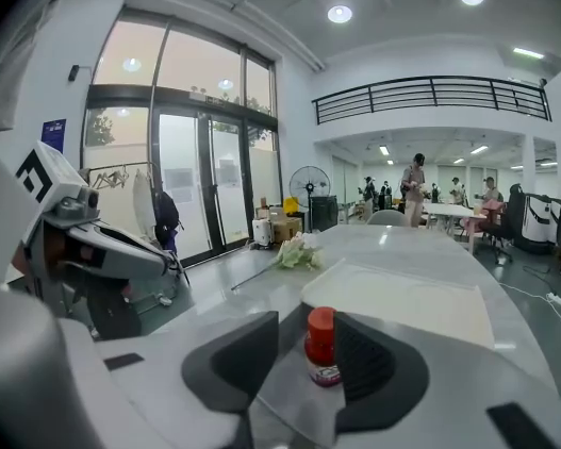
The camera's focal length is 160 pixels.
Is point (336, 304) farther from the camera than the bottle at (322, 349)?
yes

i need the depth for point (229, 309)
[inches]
approximately 12.2in

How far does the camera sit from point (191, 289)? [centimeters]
approximately 176.0cm

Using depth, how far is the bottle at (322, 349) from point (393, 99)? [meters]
approximately 4.688m

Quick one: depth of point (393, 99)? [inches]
approximately 104.4in

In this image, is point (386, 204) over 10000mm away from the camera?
no

